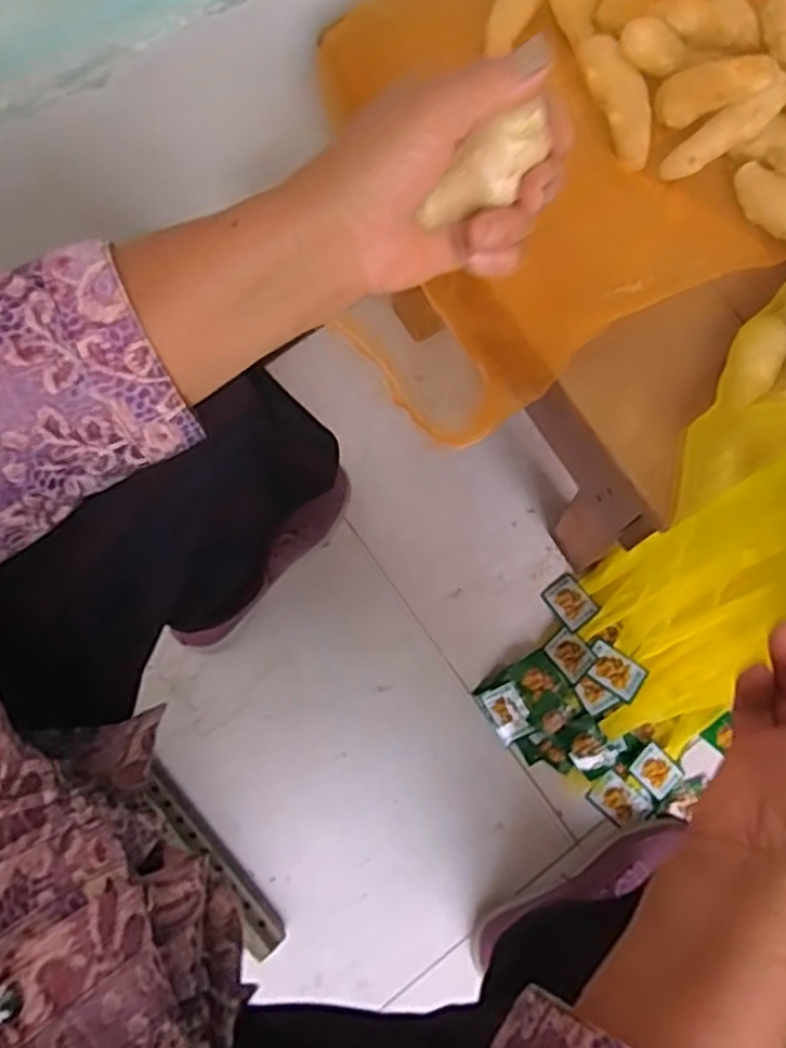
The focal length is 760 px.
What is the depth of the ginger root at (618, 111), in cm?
48.4
